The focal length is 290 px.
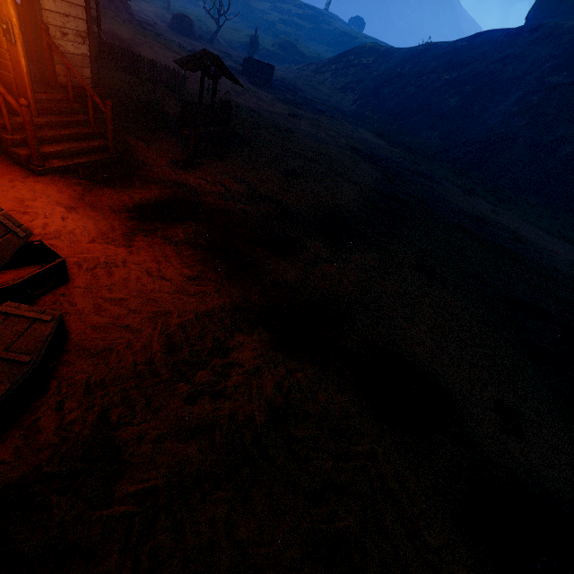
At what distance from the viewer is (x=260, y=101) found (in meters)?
20.2

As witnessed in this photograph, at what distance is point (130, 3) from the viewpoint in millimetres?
41062

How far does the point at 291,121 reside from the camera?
17578mm

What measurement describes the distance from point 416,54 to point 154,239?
49.8m

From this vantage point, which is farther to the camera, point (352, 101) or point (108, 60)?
point (352, 101)

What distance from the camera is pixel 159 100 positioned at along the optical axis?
11.0 metres

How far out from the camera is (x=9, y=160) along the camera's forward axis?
17.2ft

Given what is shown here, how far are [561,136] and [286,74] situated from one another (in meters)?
33.1

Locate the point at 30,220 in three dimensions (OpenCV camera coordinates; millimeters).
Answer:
(-3774, -981, 4215)

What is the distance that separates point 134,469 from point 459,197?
17.2m

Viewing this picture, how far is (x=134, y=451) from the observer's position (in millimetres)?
2324

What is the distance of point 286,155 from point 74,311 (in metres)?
9.89

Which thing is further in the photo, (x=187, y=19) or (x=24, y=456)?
(x=187, y=19)

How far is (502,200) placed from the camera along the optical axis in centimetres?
1697

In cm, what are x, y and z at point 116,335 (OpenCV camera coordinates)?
(-191, 55, 320)

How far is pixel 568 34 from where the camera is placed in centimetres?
2816

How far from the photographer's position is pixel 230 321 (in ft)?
12.6

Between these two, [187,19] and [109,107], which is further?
[187,19]

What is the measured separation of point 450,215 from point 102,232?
39.3 feet

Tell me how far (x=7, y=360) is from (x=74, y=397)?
0.59m

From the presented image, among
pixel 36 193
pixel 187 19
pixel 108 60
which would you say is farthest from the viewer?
pixel 187 19

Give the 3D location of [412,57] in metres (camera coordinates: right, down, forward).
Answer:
(16.91, -30.96, 38.78)

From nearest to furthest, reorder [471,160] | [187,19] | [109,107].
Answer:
1. [109,107]
2. [471,160]
3. [187,19]
